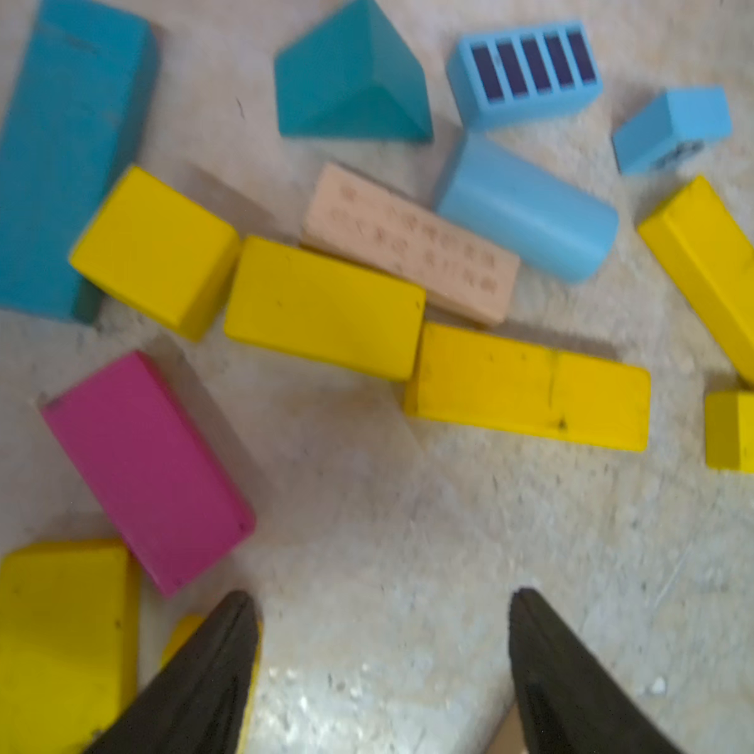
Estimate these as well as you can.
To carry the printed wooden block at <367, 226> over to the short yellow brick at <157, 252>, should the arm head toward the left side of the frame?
Yes

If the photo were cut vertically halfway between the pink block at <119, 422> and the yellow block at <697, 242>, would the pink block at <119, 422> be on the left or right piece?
Left

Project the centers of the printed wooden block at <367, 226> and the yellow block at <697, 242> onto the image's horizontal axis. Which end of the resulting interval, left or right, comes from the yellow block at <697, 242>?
Right

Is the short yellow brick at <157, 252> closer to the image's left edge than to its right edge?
Yes

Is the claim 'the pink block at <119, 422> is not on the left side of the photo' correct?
No

